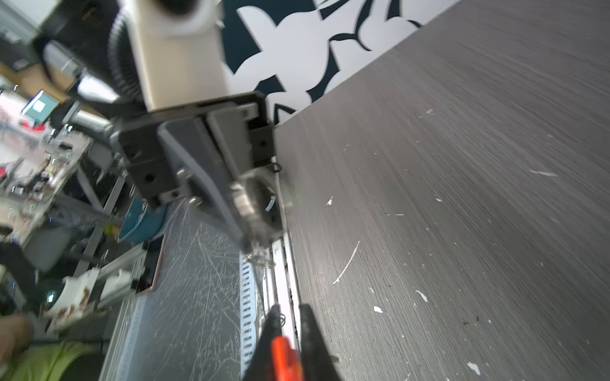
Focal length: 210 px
From the viewpoint of this photo, the spot at x=240, y=336 is 0.384 m away.
The real-world distance between the spot at x=175, y=93 and the spot at x=358, y=91 is approximately 0.507 m.
In the comparison between the spot at x=175, y=93 and the spot at x=358, y=91, the closer to the camera is the spot at x=175, y=93.
The depth of the spot at x=249, y=324 is 0.388 m.
The distance from the camera to the spot at x=206, y=270 is 0.511 m.
The camera is separated from the spot at x=452, y=18 by 0.486 m.
